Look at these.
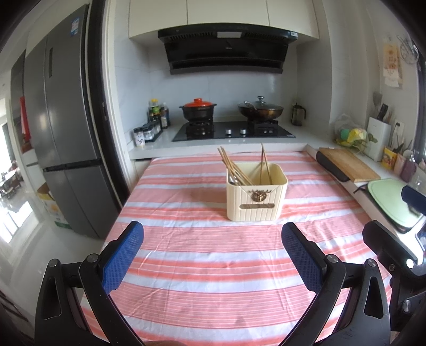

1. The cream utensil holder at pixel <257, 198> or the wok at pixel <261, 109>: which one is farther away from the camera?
The wok.
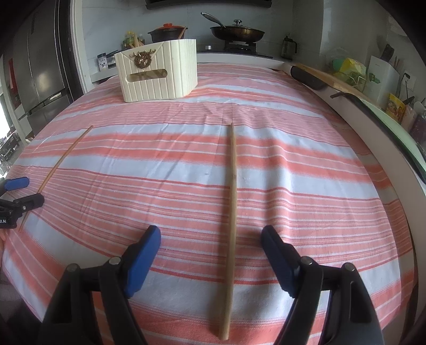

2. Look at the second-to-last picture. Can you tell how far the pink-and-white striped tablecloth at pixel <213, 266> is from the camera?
About 33.1 cm.
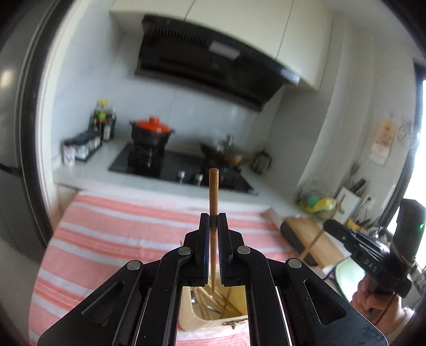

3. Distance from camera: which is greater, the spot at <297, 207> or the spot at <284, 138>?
The spot at <284, 138>.
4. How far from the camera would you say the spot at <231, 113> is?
About 111.0 cm.
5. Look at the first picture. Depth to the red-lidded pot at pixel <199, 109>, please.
About 95.9 cm.
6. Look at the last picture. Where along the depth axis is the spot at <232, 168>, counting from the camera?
About 88.2 cm.
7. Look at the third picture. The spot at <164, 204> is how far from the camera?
About 60.6 cm.
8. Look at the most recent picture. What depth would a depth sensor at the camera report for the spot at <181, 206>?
About 63.4 cm.
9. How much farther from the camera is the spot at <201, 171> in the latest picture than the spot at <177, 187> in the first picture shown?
29.5 cm.
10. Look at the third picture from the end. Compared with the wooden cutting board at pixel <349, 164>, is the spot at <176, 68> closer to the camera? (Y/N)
N.
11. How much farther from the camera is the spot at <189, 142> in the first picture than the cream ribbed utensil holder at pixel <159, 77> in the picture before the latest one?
63.2 cm.
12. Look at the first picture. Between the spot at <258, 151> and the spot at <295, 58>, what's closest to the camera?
The spot at <258, 151>.
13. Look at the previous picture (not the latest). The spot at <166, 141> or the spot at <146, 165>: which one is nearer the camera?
The spot at <146, 165>.
